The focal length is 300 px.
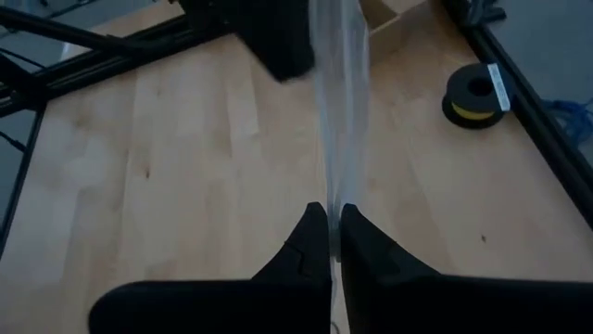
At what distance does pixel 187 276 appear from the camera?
35.2cm

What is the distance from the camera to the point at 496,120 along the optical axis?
0.335m

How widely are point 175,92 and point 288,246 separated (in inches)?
19.29

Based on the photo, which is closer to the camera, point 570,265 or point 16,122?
point 570,265

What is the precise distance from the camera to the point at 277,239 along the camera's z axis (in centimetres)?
34.3

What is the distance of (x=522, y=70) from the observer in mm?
1123

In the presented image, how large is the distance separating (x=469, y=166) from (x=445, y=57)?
160mm

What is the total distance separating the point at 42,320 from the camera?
37.5 cm

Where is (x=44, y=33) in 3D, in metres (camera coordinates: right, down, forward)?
(-0.404, -0.213, 0.473)

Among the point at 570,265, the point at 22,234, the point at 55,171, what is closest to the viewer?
the point at 570,265

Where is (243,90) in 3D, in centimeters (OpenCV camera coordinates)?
(-8.4, -11.8, 45.8)

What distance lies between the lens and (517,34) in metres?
1.195

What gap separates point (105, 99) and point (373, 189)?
0.497m

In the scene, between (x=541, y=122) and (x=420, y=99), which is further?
(x=420, y=99)

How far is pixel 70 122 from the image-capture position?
53.3cm

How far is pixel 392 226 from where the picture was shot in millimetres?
319

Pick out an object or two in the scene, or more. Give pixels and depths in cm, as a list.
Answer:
- black tape roll (474,95): 33.3 cm

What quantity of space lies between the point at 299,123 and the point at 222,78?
0.167m
